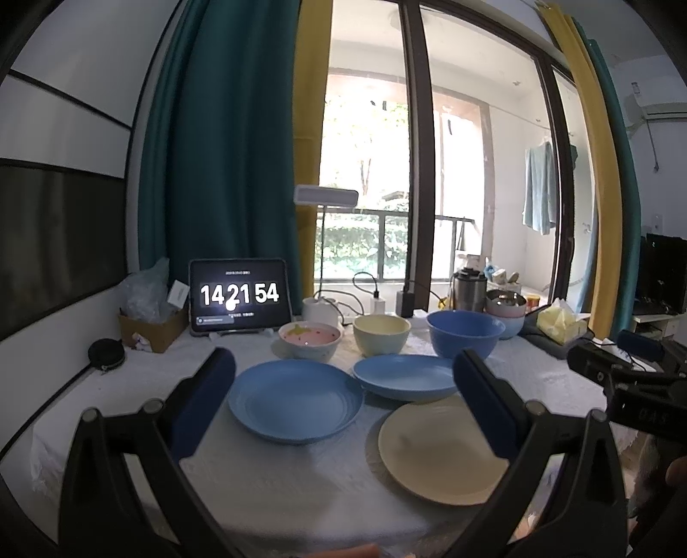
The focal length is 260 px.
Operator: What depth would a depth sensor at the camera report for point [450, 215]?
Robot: Point [450, 215] sits about 2.316 meters away.
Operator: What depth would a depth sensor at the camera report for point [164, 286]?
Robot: Point [164, 286] sits about 0.468 meters away.
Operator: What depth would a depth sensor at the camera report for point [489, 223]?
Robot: Point [489, 223] sits about 2.281 meters away.
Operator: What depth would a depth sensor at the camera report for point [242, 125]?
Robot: Point [242, 125] sits about 0.557 meters away.
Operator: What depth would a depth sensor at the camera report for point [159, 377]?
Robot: Point [159, 377] sits about 0.352 meters away.
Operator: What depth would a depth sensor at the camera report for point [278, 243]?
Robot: Point [278, 243] sits about 0.650 meters away.
